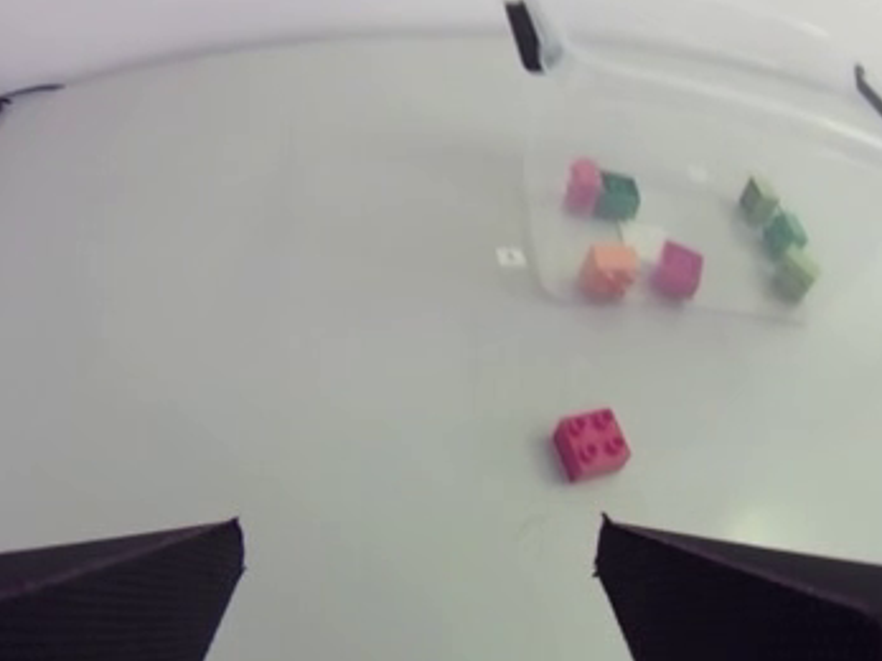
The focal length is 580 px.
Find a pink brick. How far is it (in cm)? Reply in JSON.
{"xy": [590, 446], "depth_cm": 29.3}
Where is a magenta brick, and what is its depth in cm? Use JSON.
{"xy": [585, 174], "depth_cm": 27.6}
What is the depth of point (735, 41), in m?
0.33
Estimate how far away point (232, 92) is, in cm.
51.1
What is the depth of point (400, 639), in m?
0.26
